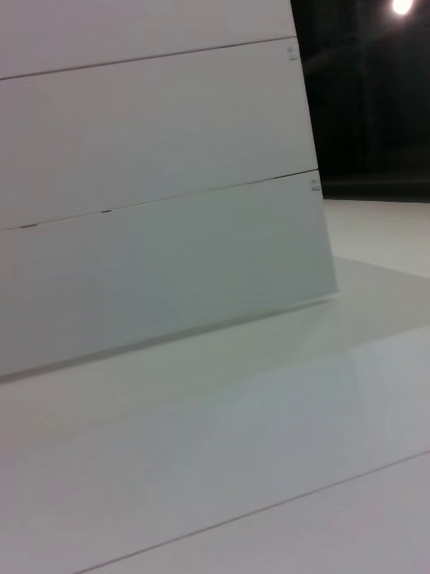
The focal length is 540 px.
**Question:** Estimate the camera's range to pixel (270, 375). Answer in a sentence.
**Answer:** The distance from the camera to pixel (270, 375) is 4 feet.

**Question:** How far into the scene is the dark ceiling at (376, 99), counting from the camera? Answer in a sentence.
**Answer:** The dark ceiling at (376, 99) is at a depth of 13 feet.

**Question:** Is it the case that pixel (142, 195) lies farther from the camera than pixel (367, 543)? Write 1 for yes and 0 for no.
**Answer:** 1

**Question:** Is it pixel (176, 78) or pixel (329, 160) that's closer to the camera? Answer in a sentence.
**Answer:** In the depth comparison of pixel (176, 78) and pixel (329, 160), the closer one is pixel (176, 78).

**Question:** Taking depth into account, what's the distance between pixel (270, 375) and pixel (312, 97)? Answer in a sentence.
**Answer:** Taking depth into account, pixel (270, 375) and pixel (312, 97) are 13 feet apart.

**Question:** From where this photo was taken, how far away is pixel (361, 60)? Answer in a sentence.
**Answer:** Measured from the camera, pixel (361, 60) is 14 feet away.

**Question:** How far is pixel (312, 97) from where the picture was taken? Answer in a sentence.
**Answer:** The depth of pixel (312, 97) is 15 feet.

